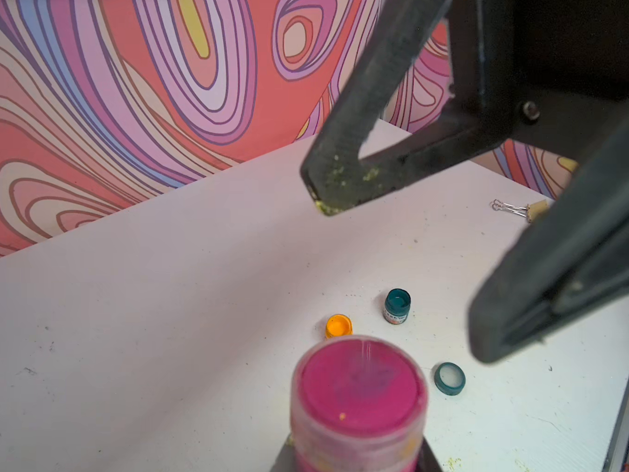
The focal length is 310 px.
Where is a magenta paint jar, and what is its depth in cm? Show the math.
Position in the image: (362, 368)
Opposite edges: (292, 431), (419, 448)
Size in pixels = √((419 - 292)² + (448 - 431)²) = 128 px
True size ≈ 3.1 cm
Distance from the camera = focal length × true size / size in pixels = 310 × 3.1 / 128 = 7.5 cm
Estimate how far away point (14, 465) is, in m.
0.279
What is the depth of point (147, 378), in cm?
33.9
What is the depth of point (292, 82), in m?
0.660
